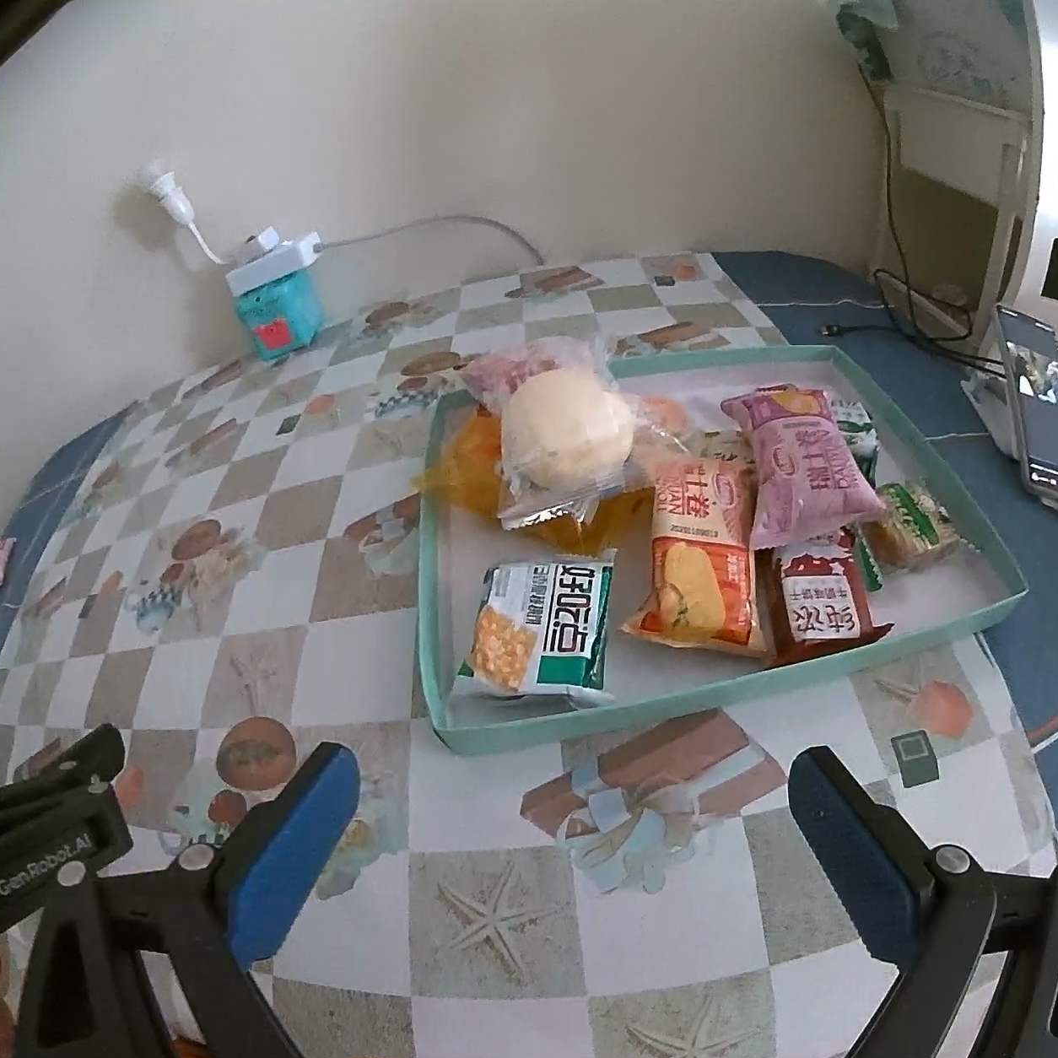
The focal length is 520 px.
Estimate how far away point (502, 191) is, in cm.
44.9
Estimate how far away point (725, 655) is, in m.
0.223
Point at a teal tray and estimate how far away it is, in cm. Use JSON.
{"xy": [424, 623], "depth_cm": 21.7}
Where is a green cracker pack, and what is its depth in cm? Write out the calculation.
Location: (540, 634)
Endpoints: (476, 622), (604, 631)
Span in pixels = √((604 − 476)² + (631 − 622)²) = 128 px
Actual span ≈ 5.3 cm
Depth = focal length × actual span / span in pixels = 520 × 5.3 / 128 = 21.5 cm
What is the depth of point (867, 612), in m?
0.199
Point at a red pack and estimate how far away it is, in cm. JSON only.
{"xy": [822, 608], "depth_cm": 20.3}
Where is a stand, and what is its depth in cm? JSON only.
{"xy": [996, 419], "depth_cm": 30.1}
